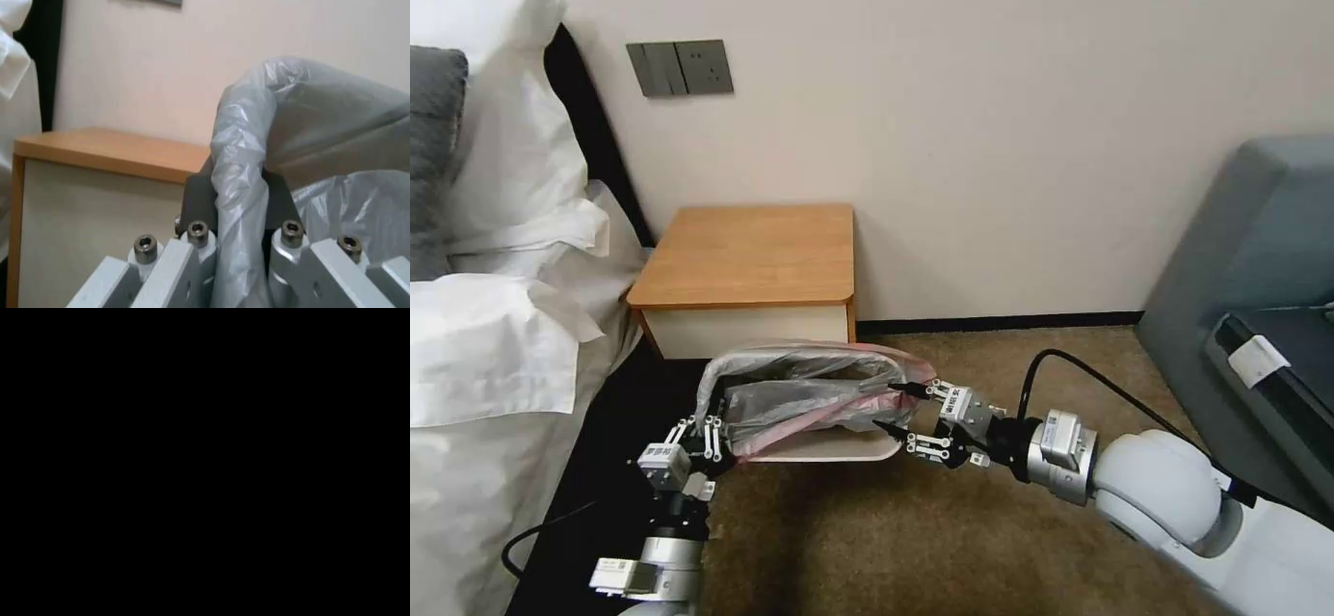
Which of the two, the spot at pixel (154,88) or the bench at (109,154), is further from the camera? the spot at pixel (154,88)
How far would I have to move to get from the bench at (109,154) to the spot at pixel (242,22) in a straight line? about 45.5 centimeters
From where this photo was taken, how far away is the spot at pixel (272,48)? about 65.5 centimeters
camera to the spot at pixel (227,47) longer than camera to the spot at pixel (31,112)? yep
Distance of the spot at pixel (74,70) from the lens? about 60.6 centimeters
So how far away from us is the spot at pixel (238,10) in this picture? about 63.8 centimeters
